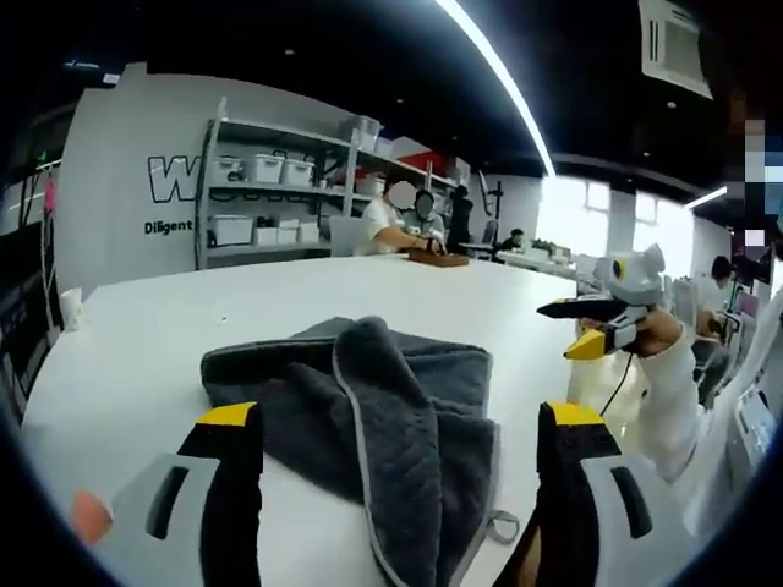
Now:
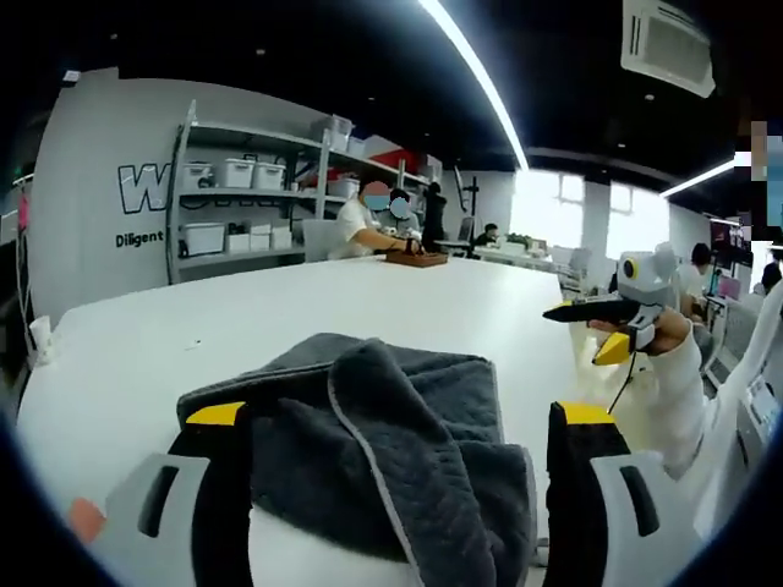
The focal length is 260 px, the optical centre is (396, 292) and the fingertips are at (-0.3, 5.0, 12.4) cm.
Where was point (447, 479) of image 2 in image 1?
[417, 436]
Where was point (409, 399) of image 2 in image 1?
[398, 370]
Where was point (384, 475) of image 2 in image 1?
[364, 425]
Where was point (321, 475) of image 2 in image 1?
[315, 421]
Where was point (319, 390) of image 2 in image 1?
[325, 360]
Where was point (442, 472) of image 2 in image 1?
[415, 430]
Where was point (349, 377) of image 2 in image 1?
[349, 347]
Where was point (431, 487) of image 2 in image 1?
[401, 439]
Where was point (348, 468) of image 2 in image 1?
[336, 418]
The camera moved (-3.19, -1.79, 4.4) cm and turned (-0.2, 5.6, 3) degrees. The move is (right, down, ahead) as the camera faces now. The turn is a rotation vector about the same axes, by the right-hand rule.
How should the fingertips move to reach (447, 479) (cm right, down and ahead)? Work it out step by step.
Same point in image 1: (417, 436)
Lens distortion: too large to triangulate
Depth ≈ 14.8 cm
Right of the camera ≈ 3.7 cm
Down from the camera ≈ 13.5 cm
From the fingertips = (right, down, depth) − fingertips = (3.7, 13.5, 14.8) − (-0.3, 5.0, 12.4) = (4.0, 8.5, 2.4) cm
Between the fingers? no
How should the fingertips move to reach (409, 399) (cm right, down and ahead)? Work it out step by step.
Same point in image 1: (398, 370)
Lens distortion: small
Corrected for the turn = (398, 370) rotated by (0.2, -5.6, -3) degrees = (377, 370)
Shift in x = 377 − 409 = -32 px
Pixels from centre = 377 − 396 = -19 px
Depth = (focal length × move right − pixels from centre × move ahead) / shift = (260 × (-3.19) − (-19) × 4.4) / (-32) = (-829.4 − (-83.6)) / (-32) = -745.8 / (-32) = 23.3 cm
Right of the camera ≈ 1.3 cm
Down from the camera ≈ 10.2 cm
From the fingertips = (right, down, depth) − fingertips = (1.3, 10.2, 23.3) − (-0.3, 5.0, 12.4) = (1.6, 5.2, 10.9) cm
Between the fingers? no
